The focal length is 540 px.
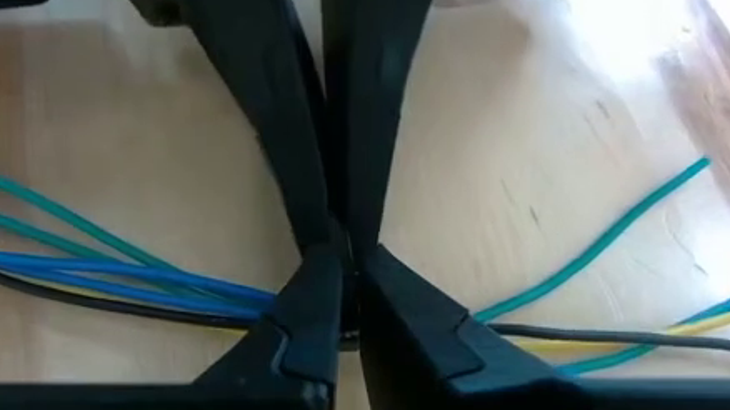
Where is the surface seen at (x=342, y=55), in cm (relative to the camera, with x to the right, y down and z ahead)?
(-0.5, -2.9, 10.6)

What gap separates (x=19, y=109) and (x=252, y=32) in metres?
0.070

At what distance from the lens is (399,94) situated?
106mm

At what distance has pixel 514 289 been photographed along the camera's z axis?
0.425 ft

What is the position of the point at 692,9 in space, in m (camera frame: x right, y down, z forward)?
(0.101, -0.061, 0.174)

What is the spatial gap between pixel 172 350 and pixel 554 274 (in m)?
0.088

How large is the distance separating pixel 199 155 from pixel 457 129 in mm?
66

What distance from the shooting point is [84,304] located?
108mm

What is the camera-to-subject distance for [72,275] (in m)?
0.110

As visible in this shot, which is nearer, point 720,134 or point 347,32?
point 347,32

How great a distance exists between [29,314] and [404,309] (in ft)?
0.260

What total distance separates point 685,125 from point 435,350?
0.125 metres

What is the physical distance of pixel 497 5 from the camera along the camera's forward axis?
0.162m

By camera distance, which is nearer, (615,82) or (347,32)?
(347,32)

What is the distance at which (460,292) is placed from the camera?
0.416ft

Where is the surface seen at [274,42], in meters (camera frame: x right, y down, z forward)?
(-0.017, -0.030, 0.096)

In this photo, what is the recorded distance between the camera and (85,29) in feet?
0.444

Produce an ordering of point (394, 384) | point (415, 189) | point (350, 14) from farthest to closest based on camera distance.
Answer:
point (415, 189) > point (350, 14) > point (394, 384)

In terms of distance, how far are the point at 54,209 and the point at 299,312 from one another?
0.073 m

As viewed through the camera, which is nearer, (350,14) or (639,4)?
(350,14)

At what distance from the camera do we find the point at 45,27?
133 mm

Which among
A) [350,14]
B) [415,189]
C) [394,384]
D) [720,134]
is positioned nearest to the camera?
[394,384]

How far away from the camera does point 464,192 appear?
137 mm
